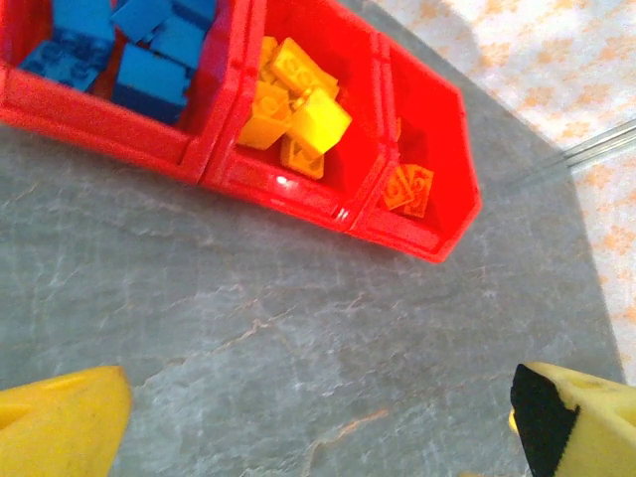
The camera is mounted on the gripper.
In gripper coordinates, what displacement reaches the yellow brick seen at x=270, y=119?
3.5 cm left, then 2.7 cm up, then 22.2 cm forward
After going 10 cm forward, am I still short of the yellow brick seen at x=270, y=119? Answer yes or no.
Yes
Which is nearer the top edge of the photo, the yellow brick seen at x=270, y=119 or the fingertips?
The yellow brick seen at x=270, y=119
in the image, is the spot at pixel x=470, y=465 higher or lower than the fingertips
Lower
